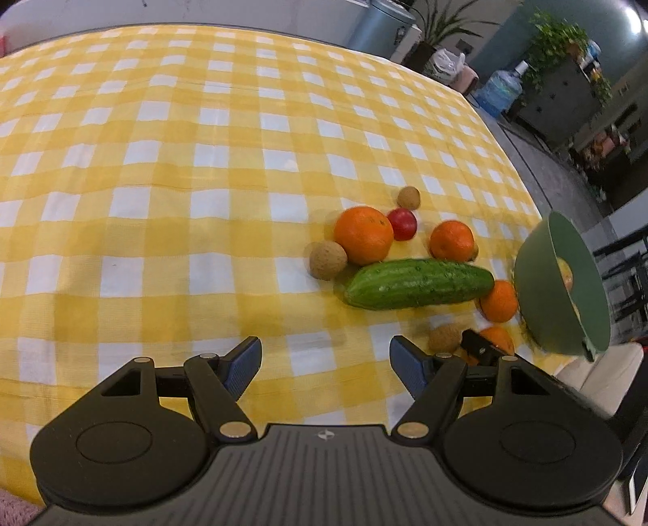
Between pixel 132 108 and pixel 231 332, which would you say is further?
pixel 132 108

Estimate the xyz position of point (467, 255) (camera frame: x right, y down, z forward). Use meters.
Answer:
(0.130, -0.013, 0.260)

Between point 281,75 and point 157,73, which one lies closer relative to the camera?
point 157,73

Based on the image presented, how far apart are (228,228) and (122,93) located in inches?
8.20

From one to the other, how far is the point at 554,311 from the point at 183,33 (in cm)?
59.5

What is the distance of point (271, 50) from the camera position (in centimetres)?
34.8

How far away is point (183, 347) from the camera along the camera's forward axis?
0.163m

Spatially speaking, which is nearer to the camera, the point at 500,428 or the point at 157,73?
the point at 500,428

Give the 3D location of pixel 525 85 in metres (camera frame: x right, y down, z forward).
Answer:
(1.704, -1.579, 1.803)

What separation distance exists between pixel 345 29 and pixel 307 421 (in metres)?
1.790

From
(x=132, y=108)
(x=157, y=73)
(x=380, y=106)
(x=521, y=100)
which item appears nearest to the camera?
(x=132, y=108)

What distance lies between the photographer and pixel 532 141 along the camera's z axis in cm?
227.7

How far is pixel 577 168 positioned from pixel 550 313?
471.4cm

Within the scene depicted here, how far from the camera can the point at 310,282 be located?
21.7 cm

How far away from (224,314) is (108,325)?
0.077 metres

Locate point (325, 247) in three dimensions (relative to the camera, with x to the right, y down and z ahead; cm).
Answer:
(-0.1, -1.6, 21.2)

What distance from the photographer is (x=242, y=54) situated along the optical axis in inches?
12.54

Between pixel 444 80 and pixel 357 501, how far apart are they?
233.2 centimetres

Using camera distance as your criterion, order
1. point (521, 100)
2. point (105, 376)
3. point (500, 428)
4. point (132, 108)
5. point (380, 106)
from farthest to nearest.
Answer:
point (521, 100), point (380, 106), point (132, 108), point (105, 376), point (500, 428)

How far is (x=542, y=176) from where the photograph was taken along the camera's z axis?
189.4 cm

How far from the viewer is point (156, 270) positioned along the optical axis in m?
0.174

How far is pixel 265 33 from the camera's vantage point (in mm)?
373

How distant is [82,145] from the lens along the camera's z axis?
18.2 centimetres
